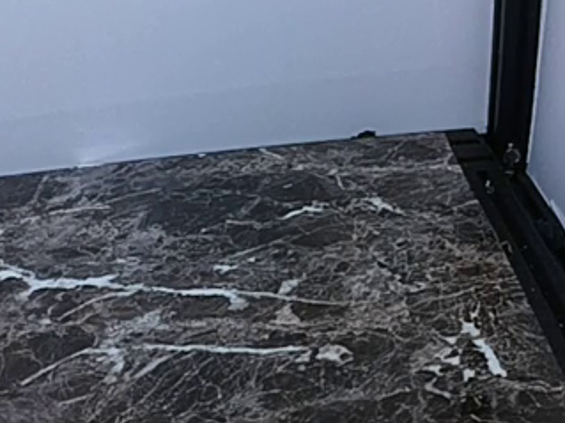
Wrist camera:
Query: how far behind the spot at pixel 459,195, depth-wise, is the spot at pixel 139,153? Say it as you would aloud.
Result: twelve centimetres
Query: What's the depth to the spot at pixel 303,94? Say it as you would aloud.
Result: forty-eight centimetres
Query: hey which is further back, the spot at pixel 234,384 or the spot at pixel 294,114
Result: the spot at pixel 294,114
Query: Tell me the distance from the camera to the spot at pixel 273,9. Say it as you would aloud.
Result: forty-four centimetres
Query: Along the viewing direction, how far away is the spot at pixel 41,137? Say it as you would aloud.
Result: forty-nine centimetres
